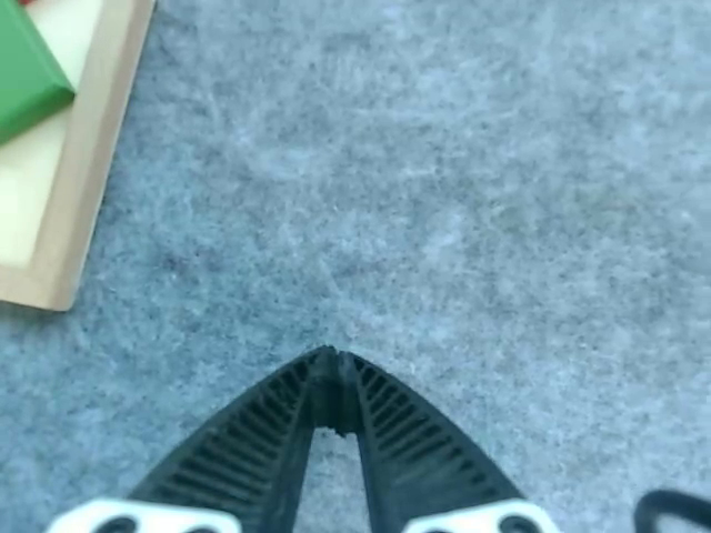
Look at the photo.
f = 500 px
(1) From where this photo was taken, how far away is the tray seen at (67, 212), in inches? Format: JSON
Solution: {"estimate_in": 5.2}
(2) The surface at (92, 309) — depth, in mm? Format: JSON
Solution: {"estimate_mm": 137}
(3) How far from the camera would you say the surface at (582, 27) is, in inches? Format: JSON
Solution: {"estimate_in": 5.5}
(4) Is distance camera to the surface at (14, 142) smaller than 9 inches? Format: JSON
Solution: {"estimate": true}
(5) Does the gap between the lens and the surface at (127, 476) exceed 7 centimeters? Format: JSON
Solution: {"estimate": true}
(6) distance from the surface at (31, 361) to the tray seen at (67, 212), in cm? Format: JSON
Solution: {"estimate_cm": 4.1}
